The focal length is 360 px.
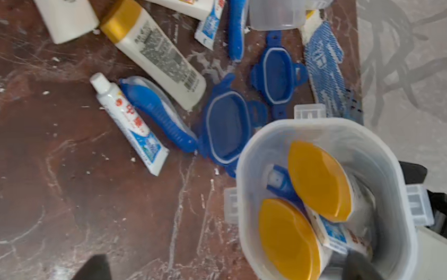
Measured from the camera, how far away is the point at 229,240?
17.85 inches

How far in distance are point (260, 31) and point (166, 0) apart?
0.190 meters

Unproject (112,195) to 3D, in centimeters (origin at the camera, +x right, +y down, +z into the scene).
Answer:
(-9.8, 4.3, 33.0)

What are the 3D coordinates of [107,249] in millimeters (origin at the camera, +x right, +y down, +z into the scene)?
(-100, 84, 329)

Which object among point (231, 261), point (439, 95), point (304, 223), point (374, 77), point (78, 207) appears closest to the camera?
point (304, 223)

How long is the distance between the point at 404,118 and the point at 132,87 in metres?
0.686

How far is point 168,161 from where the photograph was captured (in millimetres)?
376

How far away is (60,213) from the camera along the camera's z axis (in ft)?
0.968

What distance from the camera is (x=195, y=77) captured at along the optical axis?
0.361 meters

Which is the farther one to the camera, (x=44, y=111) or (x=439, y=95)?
(x=439, y=95)

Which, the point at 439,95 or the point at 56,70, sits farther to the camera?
the point at 439,95

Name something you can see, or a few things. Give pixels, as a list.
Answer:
- toothbrush (279, 181)
- clear jar (319, 123)
- toothpaste tube (335, 231)

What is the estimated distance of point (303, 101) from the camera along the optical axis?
1.913 ft

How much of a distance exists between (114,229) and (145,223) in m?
0.033

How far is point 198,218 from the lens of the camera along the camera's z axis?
41.2 cm

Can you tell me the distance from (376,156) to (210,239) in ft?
0.958

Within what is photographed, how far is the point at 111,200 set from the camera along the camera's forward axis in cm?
32.9

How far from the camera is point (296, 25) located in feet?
1.443
